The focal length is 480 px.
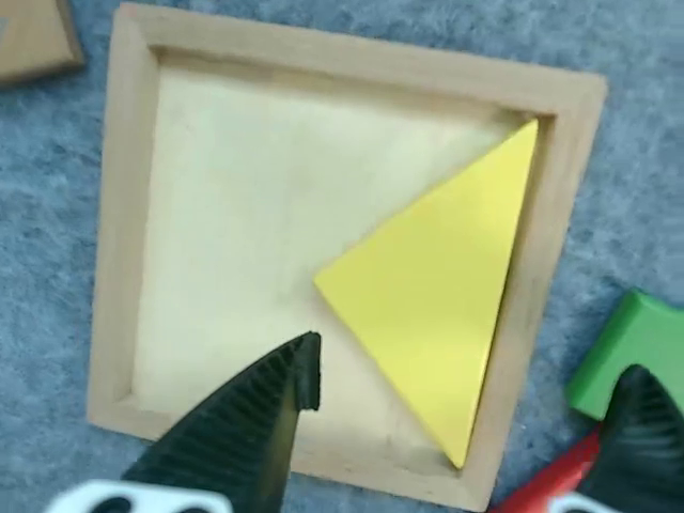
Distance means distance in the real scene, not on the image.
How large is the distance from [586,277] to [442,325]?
4.1cm

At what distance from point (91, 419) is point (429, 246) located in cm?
11.4

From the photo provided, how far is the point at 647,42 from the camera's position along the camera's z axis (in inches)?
4.67

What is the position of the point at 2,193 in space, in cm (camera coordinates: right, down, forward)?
(-10.7, -1.9, 14.6)

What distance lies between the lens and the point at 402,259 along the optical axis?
0.13 m

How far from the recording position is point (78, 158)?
14.1cm

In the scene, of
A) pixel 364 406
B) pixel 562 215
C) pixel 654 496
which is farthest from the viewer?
pixel 364 406

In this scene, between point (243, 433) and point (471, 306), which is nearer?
point (243, 433)

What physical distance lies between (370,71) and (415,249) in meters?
0.05

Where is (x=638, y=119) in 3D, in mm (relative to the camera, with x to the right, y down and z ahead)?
(71, -35, 122)

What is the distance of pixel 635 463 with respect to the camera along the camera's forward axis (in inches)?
3.19

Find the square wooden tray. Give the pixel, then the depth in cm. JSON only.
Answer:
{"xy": [353, 65], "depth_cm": 12.2}

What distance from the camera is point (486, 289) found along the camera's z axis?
0.406ft

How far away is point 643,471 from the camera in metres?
0.08

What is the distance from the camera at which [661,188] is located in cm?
12.4

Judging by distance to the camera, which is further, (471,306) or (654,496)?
(471,306)

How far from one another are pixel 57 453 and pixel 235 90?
0.13 meters

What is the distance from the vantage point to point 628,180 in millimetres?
124
